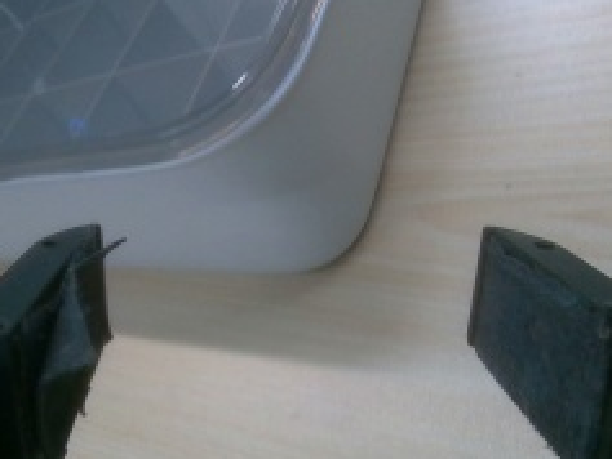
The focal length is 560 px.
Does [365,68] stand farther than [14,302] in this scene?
Yes

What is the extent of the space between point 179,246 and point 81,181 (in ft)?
0.15

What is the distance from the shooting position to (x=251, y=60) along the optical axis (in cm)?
15.7

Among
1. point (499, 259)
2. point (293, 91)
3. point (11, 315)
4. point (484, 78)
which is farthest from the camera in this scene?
point (484, 78)

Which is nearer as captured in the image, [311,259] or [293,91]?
[293,91]

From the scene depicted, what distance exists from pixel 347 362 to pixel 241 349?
0.138 feet

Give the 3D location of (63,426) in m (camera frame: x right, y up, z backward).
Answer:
(-0.034, -0.028, -0.075)

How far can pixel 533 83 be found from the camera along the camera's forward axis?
0.743 feet

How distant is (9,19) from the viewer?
0.33 m

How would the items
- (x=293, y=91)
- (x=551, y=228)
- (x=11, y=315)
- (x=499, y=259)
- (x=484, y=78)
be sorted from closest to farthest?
(x=11, y=315) → (x=499, y=259) → (x=293, y=91) → (x=551, y=228) → (x=484, y=78)

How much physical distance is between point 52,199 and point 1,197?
1.05 inches

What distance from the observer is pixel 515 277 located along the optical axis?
0.293ft

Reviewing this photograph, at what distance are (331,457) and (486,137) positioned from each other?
129mm

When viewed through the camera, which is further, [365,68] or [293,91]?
[365,68]

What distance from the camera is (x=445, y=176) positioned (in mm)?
218

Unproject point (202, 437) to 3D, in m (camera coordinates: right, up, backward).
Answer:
(-0.037, -0.074, -0.197)

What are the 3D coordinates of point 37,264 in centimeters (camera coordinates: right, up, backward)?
(-4.0, -0.5, -7.9)

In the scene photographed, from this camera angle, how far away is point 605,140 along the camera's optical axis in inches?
7.92

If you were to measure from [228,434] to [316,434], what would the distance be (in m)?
0.03

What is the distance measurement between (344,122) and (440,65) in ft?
0.29

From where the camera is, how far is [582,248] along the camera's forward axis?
7.25 inches

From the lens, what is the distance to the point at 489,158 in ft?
0.71

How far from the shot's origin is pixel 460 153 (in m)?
0.22
